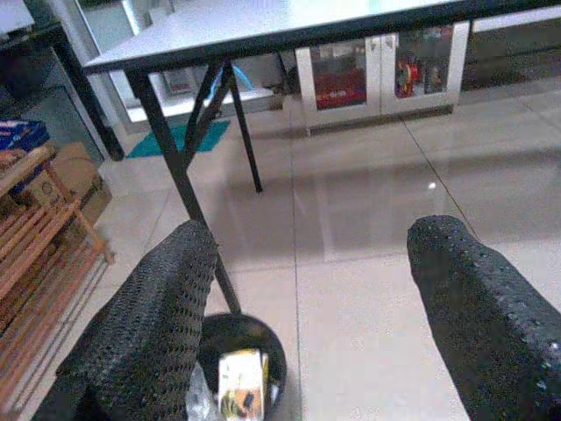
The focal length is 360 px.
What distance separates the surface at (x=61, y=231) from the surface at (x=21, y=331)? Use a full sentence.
The segment joining the surface at (x=61, y=231) and the surface at (x=21, y=331) has a length of 12.8 inches.
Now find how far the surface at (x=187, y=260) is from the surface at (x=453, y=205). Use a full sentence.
A string stretched from the surface at (x=453, y=205) to the surface at (x=187, y=260) would measure 47.7 inches.
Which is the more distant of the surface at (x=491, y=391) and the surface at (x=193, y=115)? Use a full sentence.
Between the surface at (x=491, y=391) and the surface at (x=193, y=115), the object deeper in the scene is the surface at (x=193, y=115).
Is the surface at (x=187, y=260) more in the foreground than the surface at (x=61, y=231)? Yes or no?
Yes.
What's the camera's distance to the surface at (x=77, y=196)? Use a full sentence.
The camera sees the surface at (x=77, y=196) at a depth of 51.7 inches.
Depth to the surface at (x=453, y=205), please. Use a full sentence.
The surface at (x=453, y=205) sits 45.2 inches from the camera.
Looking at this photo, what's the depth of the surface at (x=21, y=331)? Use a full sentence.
Along the camera's viewing axis, the surface at (x=21, y=331) is 39.4 inches out.
